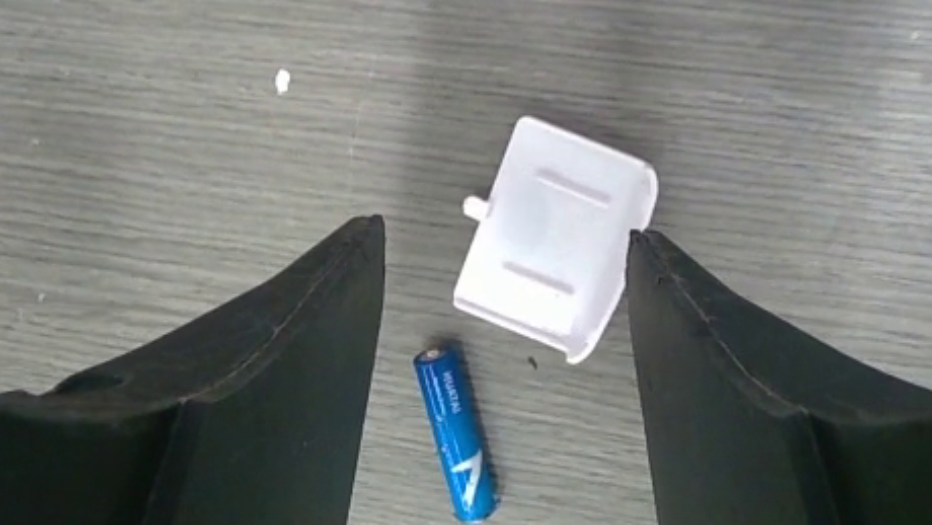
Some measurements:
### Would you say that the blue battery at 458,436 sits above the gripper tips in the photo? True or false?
False.

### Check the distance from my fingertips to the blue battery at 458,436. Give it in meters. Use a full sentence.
Measured at the fingertips, my distance to the blue battery at 458,436 is 0.063 m.

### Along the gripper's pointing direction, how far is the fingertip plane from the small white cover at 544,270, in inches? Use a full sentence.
Projected onto the approach axis, the distance from the fingertips to the small white cover at 544,270 comes to 0.6 in.

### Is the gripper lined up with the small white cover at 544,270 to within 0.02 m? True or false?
false

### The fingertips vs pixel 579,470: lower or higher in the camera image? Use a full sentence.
The fingertips are higher in the camera image.

